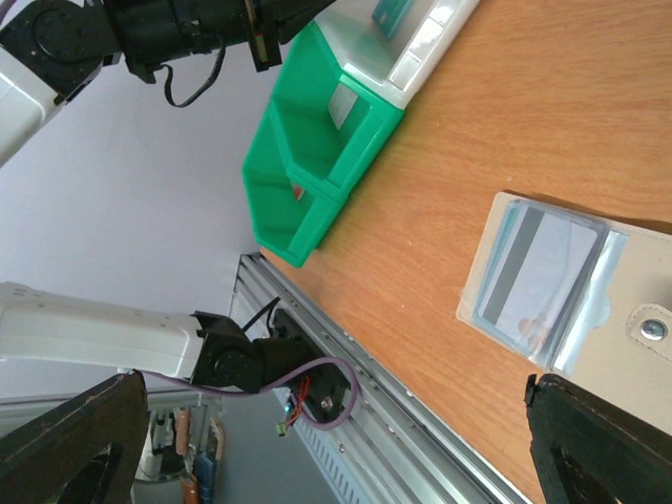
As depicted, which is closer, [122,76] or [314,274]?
[314,274]

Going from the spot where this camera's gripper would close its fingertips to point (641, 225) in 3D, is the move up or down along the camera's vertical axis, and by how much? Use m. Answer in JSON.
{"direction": "up", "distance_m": 0.047}

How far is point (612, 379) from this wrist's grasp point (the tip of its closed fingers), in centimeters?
20.7

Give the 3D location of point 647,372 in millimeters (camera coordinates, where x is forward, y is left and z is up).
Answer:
(214, -165, -65)

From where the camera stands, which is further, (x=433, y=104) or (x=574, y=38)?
(x=433, y=104)

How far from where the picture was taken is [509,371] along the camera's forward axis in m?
0.291

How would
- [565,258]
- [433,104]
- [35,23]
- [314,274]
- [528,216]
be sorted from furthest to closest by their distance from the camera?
[314,274] → [433,104] → [35,23] → [528,216] → [565,258]

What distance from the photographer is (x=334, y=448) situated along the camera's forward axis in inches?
18.17

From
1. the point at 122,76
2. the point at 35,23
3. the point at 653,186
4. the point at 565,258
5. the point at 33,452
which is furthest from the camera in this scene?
the point at 122,76

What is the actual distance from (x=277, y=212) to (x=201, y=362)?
0.734 ft

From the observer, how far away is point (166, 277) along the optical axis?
74.4cm

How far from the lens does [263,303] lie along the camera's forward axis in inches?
27.07

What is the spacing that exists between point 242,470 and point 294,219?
43.9 cm

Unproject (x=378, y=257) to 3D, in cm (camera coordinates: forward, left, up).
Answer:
(43.3, -4.8, -0.9)

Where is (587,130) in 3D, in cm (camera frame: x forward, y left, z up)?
(25.9, -16.1, 7.5)

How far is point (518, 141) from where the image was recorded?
0.301m

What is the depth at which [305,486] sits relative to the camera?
511 millimetres

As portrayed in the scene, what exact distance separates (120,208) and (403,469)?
57.3 cm

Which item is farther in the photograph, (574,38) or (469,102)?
(469,102)

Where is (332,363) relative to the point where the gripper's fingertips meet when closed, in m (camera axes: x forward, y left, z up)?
(0.374, 0.001, -0.097)

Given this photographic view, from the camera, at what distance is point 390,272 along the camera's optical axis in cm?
41.5

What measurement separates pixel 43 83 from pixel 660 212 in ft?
1.412

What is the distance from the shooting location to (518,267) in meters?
0.278

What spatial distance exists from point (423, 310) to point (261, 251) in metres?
0.408

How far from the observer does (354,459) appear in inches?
16.91

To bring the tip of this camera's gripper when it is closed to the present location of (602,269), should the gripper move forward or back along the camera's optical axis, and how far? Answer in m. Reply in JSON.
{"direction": "forward", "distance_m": 0.140}

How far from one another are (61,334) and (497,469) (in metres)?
0.383
